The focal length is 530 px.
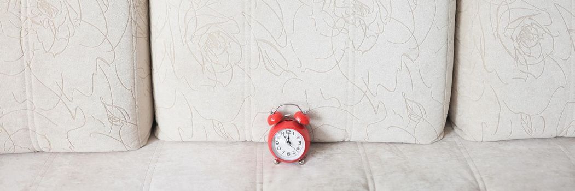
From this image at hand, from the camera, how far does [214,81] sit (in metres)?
1.34

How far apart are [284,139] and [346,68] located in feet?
0.79

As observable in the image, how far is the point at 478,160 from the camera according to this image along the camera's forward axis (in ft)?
4.42

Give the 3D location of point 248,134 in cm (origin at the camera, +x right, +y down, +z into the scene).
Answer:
(-10, 10, 140)

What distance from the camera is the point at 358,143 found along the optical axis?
1422mm

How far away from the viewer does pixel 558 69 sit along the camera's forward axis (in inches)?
53.6

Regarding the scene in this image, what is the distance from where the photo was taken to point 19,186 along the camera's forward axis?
122 centimetres

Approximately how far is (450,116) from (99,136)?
3.14 feet

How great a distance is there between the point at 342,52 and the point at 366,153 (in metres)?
0.27

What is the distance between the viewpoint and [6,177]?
4.12ft

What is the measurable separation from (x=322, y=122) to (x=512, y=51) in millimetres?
519

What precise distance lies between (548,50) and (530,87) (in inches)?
4.0

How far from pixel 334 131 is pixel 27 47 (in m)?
0.79

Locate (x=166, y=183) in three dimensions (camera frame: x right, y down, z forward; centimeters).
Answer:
(-29, 21, 124)

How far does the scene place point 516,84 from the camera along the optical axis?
1.36 metres

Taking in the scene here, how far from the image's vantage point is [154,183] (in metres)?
1.25

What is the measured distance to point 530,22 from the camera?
1.34 m

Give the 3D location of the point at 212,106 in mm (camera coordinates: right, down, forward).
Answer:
(-194, 27, 1356)
